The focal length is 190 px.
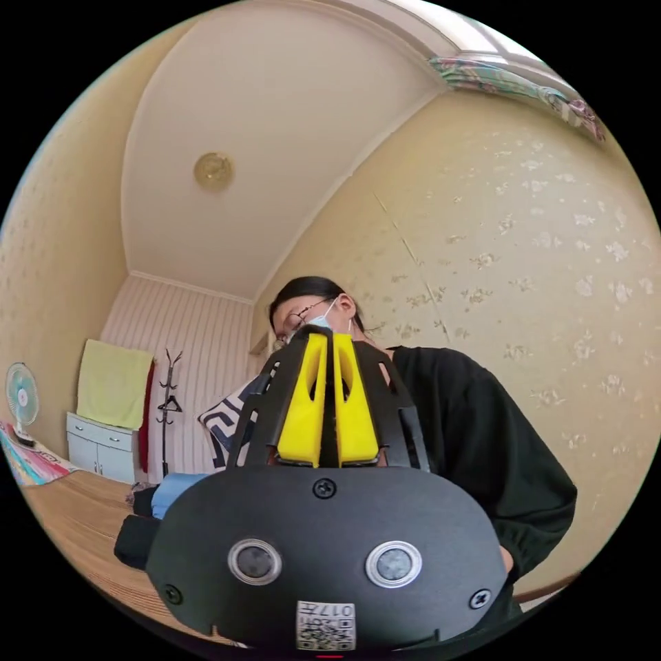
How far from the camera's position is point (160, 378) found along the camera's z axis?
5.782 feet

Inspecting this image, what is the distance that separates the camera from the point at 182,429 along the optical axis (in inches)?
67.59
